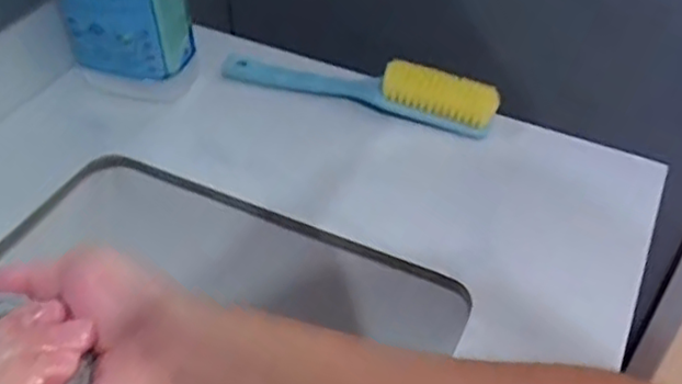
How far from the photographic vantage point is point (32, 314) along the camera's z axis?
310 mm

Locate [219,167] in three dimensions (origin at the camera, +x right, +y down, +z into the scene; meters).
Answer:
(-0.090, -0.018, 0.544)

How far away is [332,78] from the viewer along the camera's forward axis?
1.966 feet

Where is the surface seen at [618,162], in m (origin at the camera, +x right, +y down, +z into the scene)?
(0.207, -0.022, 0.533)

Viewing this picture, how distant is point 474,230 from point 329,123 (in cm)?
14.4

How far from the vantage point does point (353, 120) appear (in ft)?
1.870

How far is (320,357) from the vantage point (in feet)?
0.971

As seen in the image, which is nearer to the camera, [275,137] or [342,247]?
[342,247]

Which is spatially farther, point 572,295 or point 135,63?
point 135,63

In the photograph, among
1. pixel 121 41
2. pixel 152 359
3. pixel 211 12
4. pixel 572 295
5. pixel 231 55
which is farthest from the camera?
pixel 211 12

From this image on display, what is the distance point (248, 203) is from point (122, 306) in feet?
0.695

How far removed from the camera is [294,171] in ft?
1.764

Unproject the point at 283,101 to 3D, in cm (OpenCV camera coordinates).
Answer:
(-4.7, -7.4, 59.2)

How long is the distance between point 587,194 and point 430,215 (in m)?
0.114

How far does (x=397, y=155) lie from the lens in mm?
547

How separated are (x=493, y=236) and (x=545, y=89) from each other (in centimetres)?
54.3

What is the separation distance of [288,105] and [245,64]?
5.9 cm

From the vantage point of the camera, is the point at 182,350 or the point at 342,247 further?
the point at 342,247

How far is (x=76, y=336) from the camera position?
29.9 centimetres

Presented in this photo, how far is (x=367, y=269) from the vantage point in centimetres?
50.0

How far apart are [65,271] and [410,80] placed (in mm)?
316

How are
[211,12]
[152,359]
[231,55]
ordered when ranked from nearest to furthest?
[152,359]
[231,55]
[211,12]

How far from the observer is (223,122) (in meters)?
0.578
